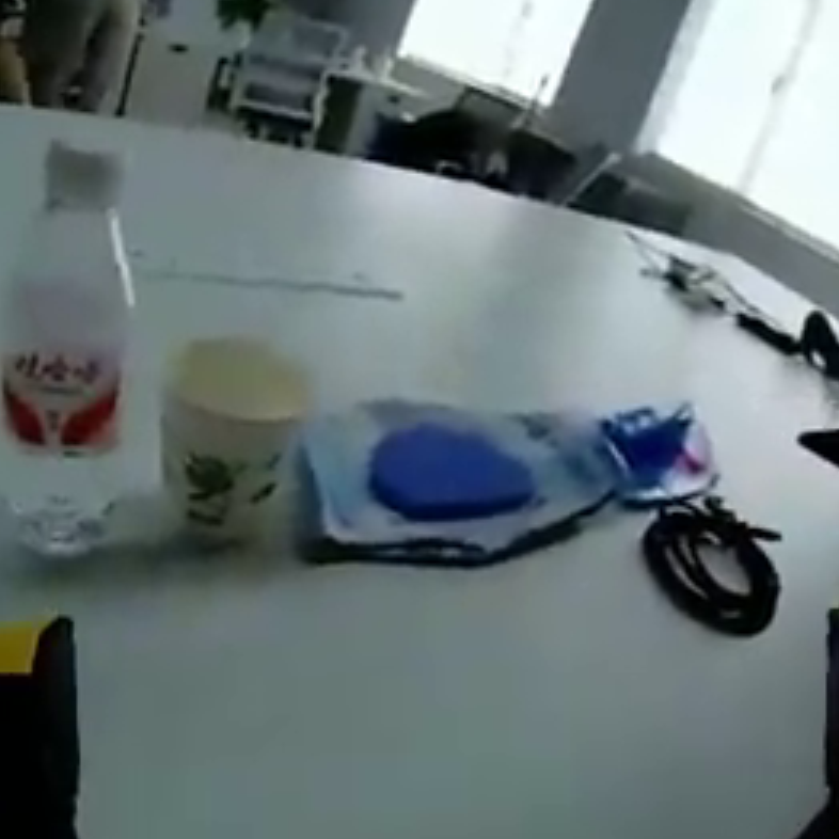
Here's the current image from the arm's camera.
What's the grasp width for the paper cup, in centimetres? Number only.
5.9
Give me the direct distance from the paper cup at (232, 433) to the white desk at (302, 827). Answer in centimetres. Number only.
15.9
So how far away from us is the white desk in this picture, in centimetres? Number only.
18.7
